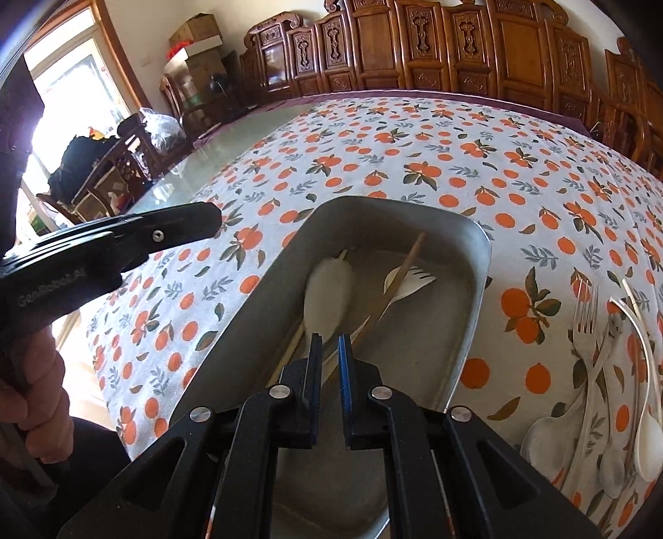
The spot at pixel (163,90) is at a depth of 48.4 inches.
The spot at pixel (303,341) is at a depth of 7.1 inches.
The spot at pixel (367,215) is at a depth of 7.3 inches.
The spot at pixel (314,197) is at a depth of 11.4 inches.
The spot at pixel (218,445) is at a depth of 2.4 inches.
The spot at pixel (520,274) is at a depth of 6.4 inches.
